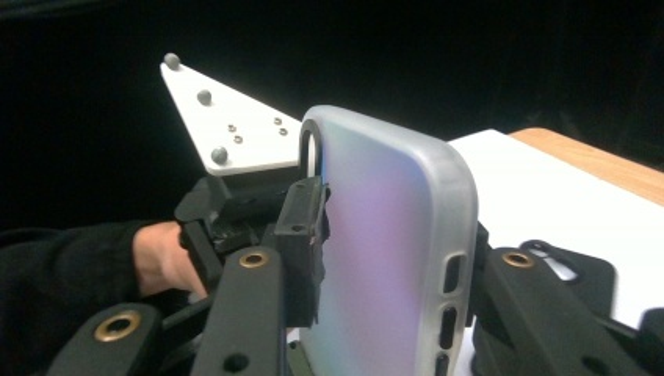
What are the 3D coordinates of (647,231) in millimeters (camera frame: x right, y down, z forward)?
(318, 43, 338)

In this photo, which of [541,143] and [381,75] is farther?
[381,75]

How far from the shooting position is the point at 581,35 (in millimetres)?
1202

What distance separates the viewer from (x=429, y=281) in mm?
77

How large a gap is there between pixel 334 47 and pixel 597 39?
927mm

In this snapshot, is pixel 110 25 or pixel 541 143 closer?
pixel 541 143

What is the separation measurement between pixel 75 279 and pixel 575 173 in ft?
1.81

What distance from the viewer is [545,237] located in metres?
0.36

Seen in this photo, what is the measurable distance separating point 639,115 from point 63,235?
1597 mm

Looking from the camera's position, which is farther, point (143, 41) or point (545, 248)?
point (143, 41)

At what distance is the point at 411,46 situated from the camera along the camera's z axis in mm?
1155

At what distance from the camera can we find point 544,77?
133.4cm

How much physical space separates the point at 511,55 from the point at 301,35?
0.85 m

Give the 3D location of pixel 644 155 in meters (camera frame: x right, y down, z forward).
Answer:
(1.139, -0.118, 1.225)

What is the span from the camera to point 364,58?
1.11m

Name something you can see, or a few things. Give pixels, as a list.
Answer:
- case [384, 259]

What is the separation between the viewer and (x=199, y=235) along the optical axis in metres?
0.17

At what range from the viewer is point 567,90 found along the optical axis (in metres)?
1.31
